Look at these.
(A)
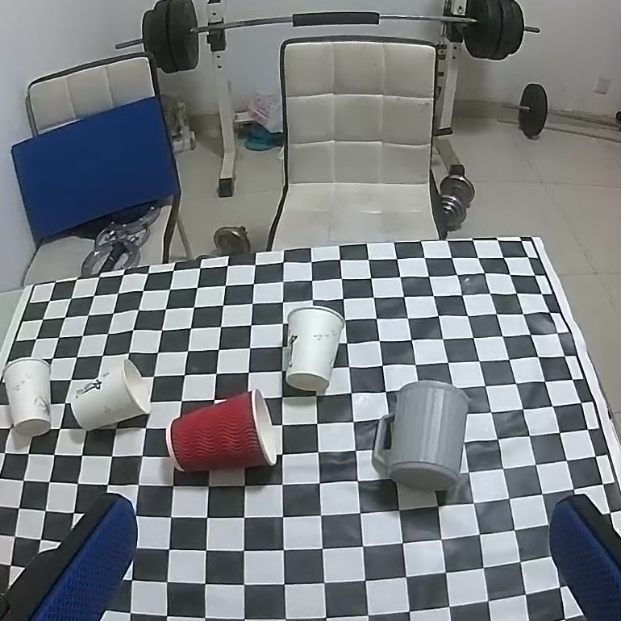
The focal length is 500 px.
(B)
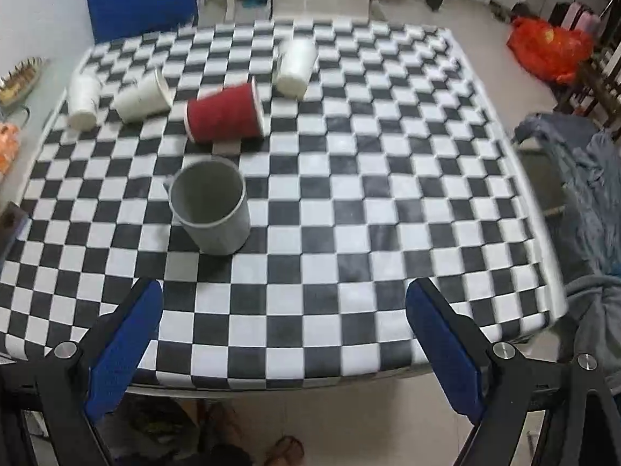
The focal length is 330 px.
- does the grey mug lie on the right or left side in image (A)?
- right
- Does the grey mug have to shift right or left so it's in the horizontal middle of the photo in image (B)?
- right
